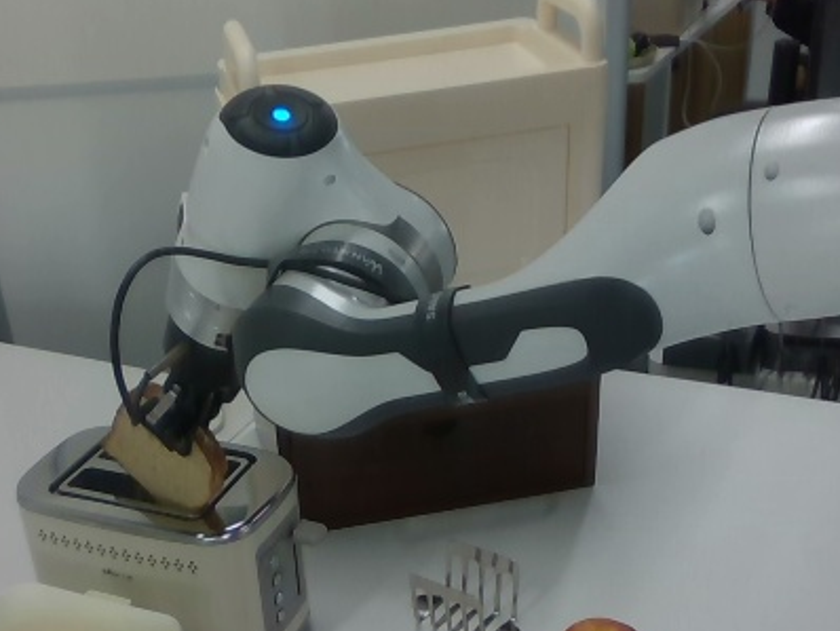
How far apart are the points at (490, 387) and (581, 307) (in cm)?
7.6
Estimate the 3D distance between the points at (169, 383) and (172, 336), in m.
0.043
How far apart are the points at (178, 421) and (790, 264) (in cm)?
51.9
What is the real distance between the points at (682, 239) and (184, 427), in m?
0.469
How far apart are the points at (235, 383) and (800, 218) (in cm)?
44.0
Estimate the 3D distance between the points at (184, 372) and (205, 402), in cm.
4.5
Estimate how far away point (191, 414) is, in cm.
100.5
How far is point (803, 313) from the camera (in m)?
0.658
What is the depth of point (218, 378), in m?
0.935
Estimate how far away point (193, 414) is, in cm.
100.5
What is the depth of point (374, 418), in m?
0.767
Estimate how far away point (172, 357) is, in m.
0.941
